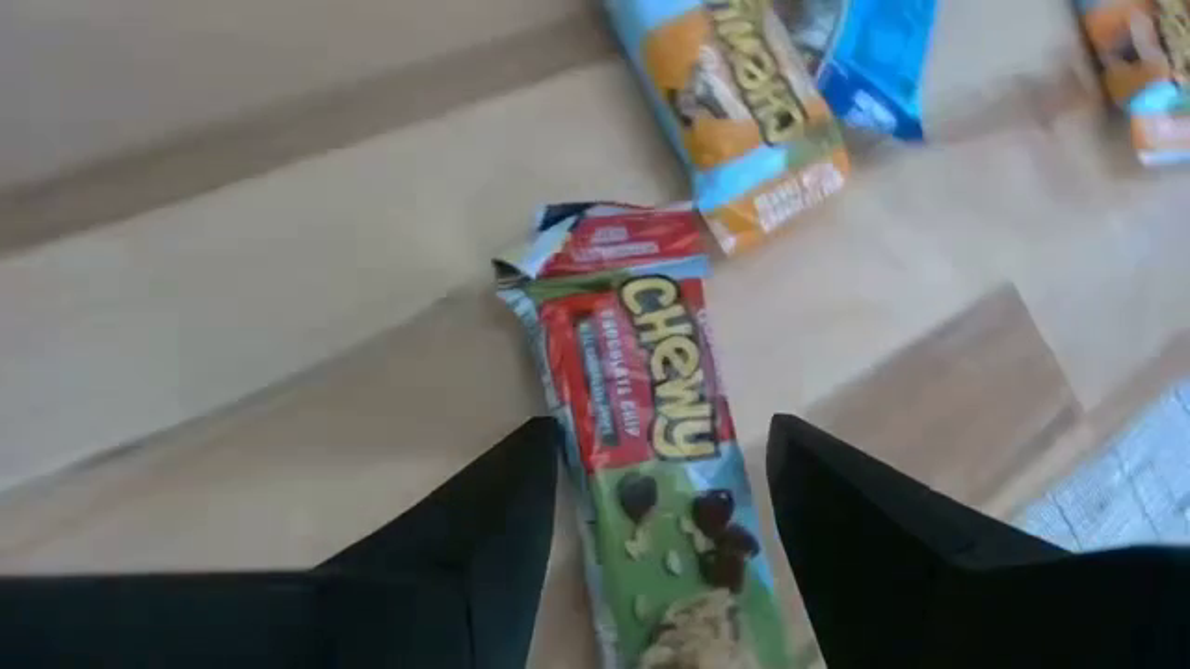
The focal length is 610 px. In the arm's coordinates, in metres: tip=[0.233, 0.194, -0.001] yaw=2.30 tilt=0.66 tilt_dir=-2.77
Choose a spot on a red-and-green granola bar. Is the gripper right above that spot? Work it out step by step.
Red-and-green granola bar: at (642, 446)
Where the gripper would land: (663, 439)
Gap right in the image ~ -0.006 m
Gap up in the image ~ -0.002 m
Image right, in the arm's axes = (cos(yaw), sin(yaw)) = (cos(2.30), sin(2.30)) = (-0.666, 0.746)
Image up, in the arm's axes = (-sin(yaw), cos(yaw)) = (-0.746, -0.666)
Move = gap right * image right + gap up * image up = -0.006 * (-0.666, 0.746) + (-0.002) * (-0.746, -0.666) = (0.005, -0.003) m
Goal = tip + move = (0.233, 0.194) + (0.005, -0.003) = (0.238, 0.191) m
Distance to move = sqrt(0.005**2 + (-0.003)**2) = 0.006 m
Lined up (within 0.02 m)? 0.006 < 0.02, so yes
